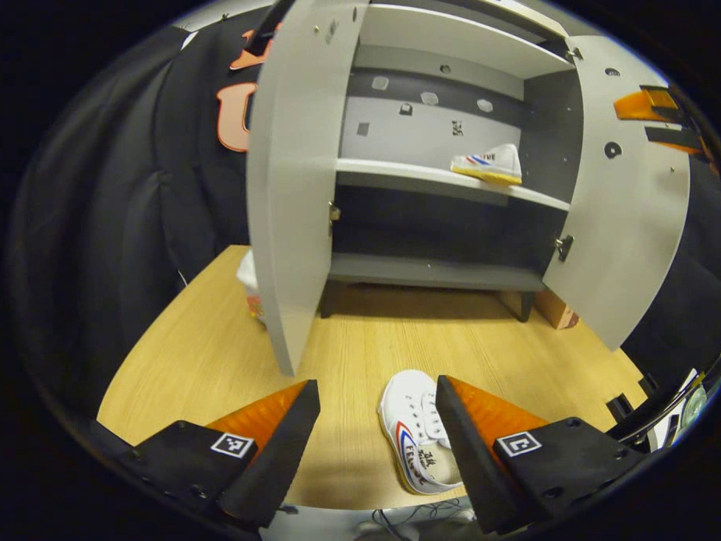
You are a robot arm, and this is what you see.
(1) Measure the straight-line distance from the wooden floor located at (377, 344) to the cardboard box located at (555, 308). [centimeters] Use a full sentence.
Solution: distance from the wooden floor located at (377, 344) to the cardboard box located at (555, 308) is roughly 44.5 cm
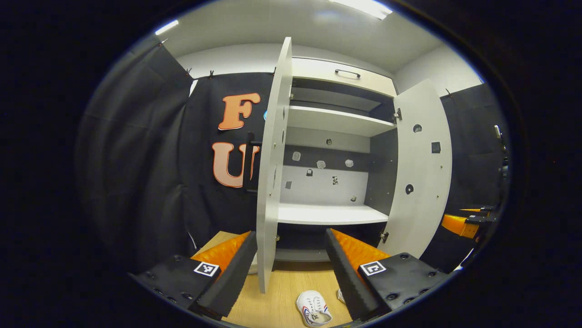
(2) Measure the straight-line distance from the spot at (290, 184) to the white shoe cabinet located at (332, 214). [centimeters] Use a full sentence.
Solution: distance from the spot at (290, 184) to the white shoe cabinet located at (332, 214) is roughly 28.5 cm
